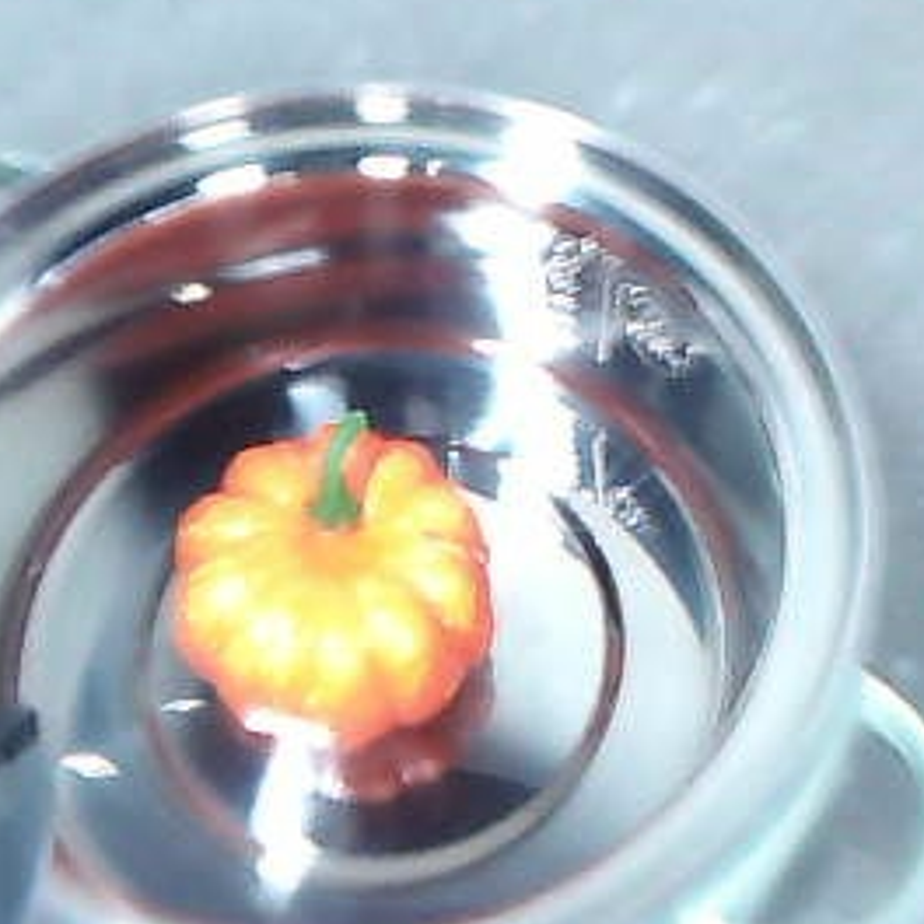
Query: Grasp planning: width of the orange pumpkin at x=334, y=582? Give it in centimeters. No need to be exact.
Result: Around 8 cm
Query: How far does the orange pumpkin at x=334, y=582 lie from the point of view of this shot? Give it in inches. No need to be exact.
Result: Around 15 in
